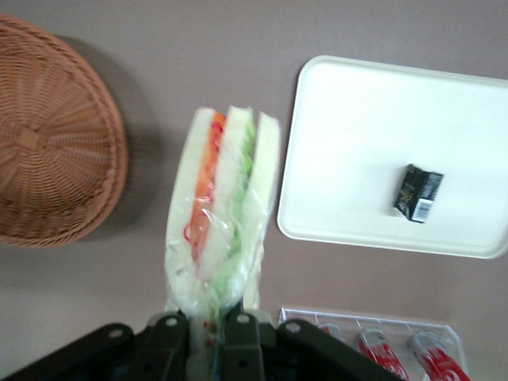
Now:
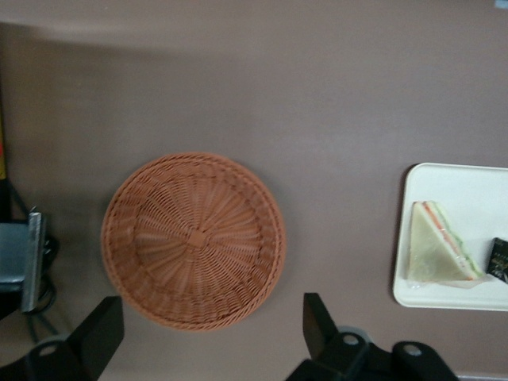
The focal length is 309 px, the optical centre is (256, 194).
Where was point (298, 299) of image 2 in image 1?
[162, 223]
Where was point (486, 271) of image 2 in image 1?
[392, 204]
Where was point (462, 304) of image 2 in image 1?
[360, 240]
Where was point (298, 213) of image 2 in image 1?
[159, 115]
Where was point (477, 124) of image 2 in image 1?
[402, 6]
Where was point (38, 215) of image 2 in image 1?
out of view
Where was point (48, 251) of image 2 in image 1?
out of view
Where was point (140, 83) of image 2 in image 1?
out of view
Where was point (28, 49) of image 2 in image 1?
out of view
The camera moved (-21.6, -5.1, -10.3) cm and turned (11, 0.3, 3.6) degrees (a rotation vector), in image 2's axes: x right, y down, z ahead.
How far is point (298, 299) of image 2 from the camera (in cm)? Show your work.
Same point in image 1: (162, 223)
Lens distortion: small
With the camera's turn undone = (162, 223) rotated by (-11, -0.3, -3.6) degrees = (160, 291)
Parallax in x = 160 − 298 = -138 px
Pixels from centre = 160 − 256 = -96 px
Depth = (focal length × move right − pixels from centre × move ahead) ÷ parallax = (309 × (-21.6) − (-96) × (-10.3)) ÷ (-138) = (-6674.4 − 988.8) ÷ (-138) = -7663.2 ÷ (-138) = 55.5 cm
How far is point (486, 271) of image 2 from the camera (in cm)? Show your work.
Same point in image 1: (392, 204)
Lens distortion: small
With the camera's turn undone = (392, 204) rotated by (-11, -0.3, -3.6) degrees = (395, 256)
Parallax in x = 395 − 486 = -91 px
Pixels from centre = 395 − 256 = 139 px
Depth = (focal length × move right − pixels from centre × move ahead) ÷ parallax = (309 × (-21.6) − 139 × (-10.3)) ÷ (-91) = (-6674.4 − (-1431.7)) ÷ (-91) = -5242.7 ÷ (-91) = 57.6 cm
